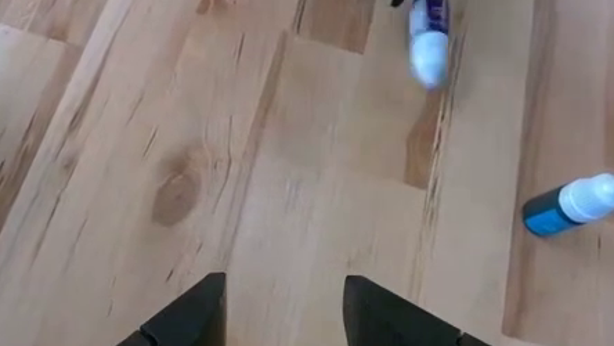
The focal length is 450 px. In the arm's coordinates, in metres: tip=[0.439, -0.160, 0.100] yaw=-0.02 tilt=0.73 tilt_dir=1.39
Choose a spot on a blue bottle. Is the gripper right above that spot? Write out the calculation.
Blue bottle: at (577, 204)
Where the gripper would land: (248, 338)
Error right in the image ≈ 0.133 m
Error up in the image ≈ 0.052 m
Image right, in the arm's axes = (cos(yaw), sin(yaw)) = (cos(-0.02), sin(-0.02)) = (1.000, -0.020)
Image up, in the arm's axes = (-sin(yaw), cos(yaw)) = (0.020, 1.000)
Move = error right × image right + error up × image up = 0.133 × (1.000, -0.020) + 0.052 × (0.020, 1.000) = (0.134, 0.049) m
Goal = tip + move = (0.439, -0.160) + (0.134, 0.049) = (0.573, -0.111) m
Length of the move = √(0.134² + 0.049²) = 0.143 m
Lined up (within 0.02 m)? 0.143 ≥ 0.02, so no
